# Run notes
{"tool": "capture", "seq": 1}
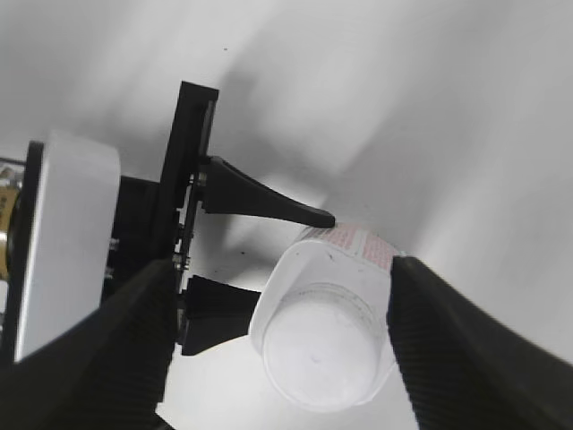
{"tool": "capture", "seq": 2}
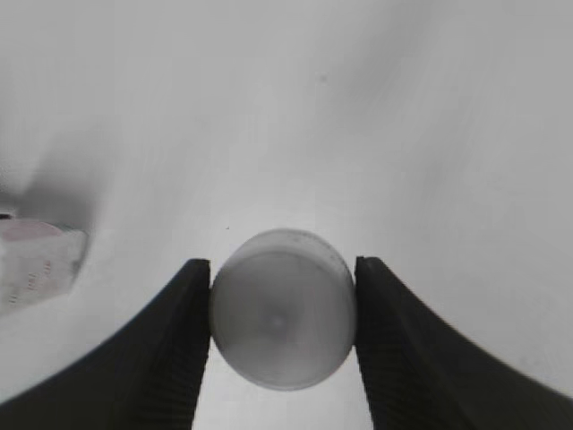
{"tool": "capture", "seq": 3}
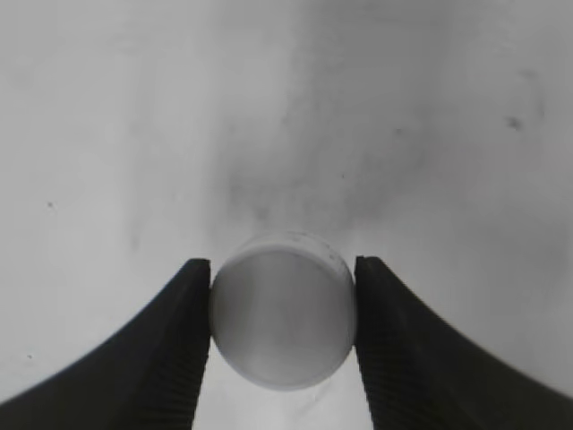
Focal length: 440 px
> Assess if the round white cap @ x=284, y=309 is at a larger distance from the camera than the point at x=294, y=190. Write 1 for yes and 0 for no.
0
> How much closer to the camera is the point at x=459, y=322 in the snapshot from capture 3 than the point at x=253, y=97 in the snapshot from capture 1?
119 mm
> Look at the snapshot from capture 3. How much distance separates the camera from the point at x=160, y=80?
139 mm
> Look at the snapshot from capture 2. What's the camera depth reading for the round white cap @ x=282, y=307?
104 mm
